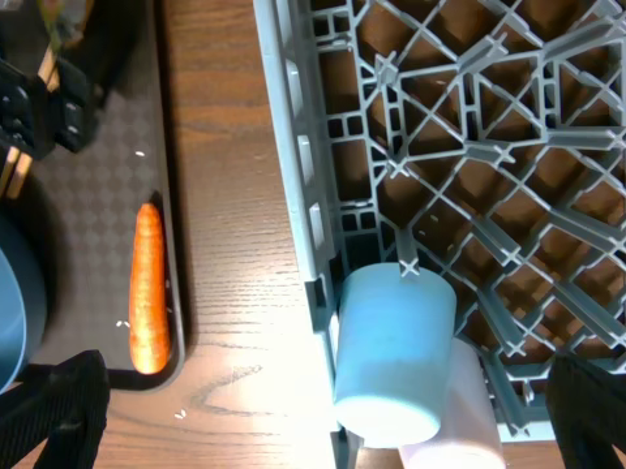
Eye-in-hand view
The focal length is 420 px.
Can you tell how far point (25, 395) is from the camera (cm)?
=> About 7.4 cm from the camera.
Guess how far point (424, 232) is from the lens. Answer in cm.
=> Close to 31.1 cm.
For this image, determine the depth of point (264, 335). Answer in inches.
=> Somewhere near 14.0 in.
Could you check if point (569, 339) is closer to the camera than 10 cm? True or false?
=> False
